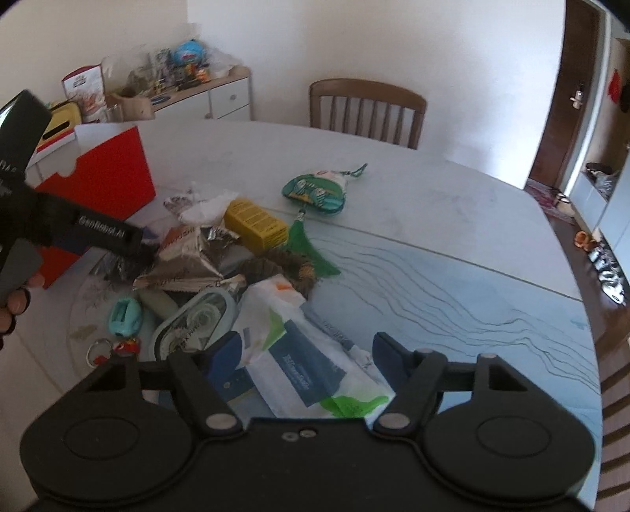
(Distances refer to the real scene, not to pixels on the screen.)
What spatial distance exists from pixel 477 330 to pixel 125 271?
33.4 cm

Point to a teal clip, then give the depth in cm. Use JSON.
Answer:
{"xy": [123, 317], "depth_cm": 20.4}

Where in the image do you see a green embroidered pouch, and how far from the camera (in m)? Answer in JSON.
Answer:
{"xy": [317, 193], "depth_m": 0.302}

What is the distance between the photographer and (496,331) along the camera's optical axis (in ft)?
0.714

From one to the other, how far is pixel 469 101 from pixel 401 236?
37.65 inches

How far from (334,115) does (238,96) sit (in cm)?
41.8

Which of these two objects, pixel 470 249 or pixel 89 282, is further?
pixel 470 249

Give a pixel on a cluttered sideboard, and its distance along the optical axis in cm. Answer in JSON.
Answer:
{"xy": [196, 91], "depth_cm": 85.3}

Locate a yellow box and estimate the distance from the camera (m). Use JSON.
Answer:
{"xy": [255, 223], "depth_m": 0.267}

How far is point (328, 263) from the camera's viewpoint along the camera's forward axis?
273 mm

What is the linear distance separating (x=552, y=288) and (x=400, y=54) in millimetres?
999

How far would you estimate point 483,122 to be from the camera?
884 millimetres

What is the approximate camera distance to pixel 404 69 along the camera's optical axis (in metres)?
0.869

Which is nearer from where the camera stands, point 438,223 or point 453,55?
point 438,223

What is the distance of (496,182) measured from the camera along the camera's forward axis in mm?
426

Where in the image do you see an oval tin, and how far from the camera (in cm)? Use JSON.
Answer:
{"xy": [196, 323], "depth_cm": 19.4}

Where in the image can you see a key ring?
(98, 353)

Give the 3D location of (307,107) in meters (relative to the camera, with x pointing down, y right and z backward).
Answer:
(-0.669, 0.002, -1.108)

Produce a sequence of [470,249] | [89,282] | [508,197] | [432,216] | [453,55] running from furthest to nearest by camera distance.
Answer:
[453,55]
[508,197]
[432,216]
[470,249]
[89,282]

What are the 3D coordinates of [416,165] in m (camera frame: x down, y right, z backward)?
(-0.166, 0.181, -0.438)

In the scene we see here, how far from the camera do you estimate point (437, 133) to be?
996mm

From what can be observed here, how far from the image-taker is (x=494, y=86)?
2.522 feet

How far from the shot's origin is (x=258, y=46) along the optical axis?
96.8 centimetres
